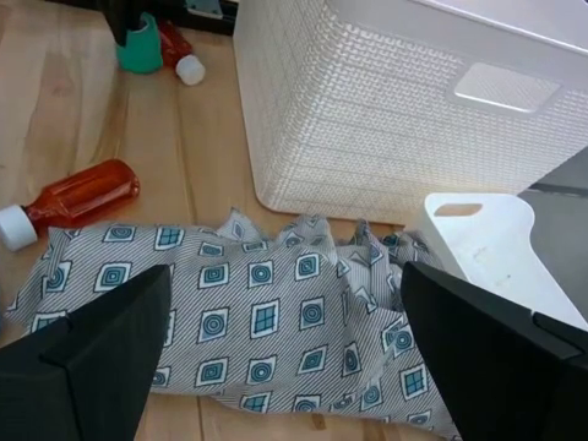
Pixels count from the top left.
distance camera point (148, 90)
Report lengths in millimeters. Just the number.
435
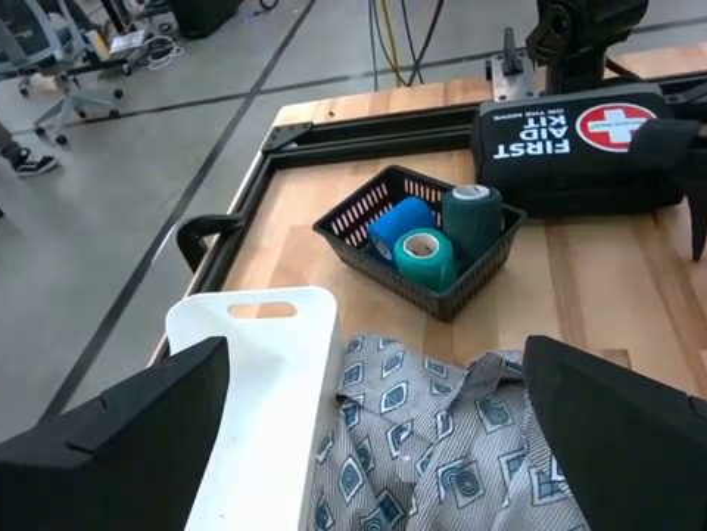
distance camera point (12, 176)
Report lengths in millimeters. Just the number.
2905
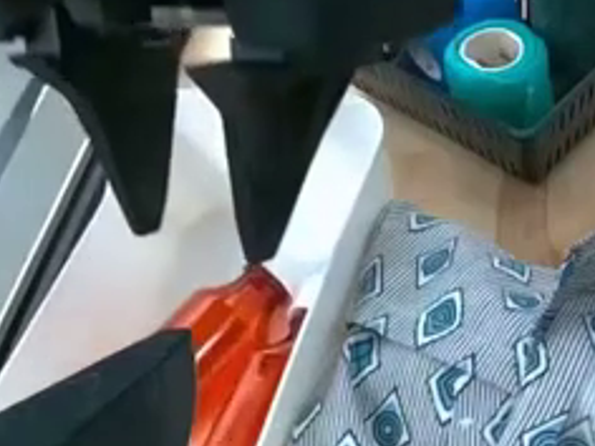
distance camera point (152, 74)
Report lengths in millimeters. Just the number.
309
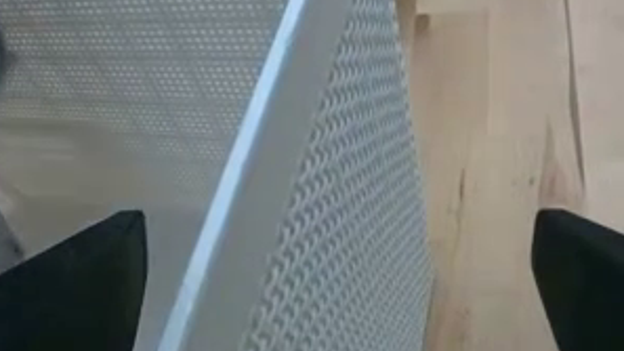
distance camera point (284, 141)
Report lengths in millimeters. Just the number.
132
